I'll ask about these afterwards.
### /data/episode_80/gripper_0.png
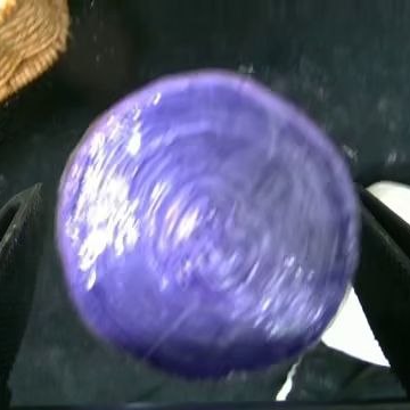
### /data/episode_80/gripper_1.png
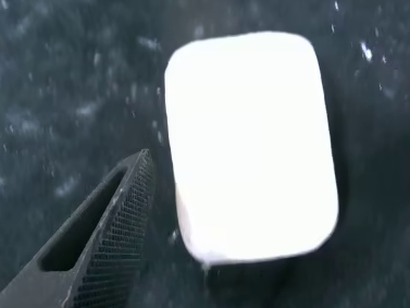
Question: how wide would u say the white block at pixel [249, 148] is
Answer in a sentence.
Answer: It's about 61 mm across.

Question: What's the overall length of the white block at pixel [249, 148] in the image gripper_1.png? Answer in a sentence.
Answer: It comes to about 89 mm.

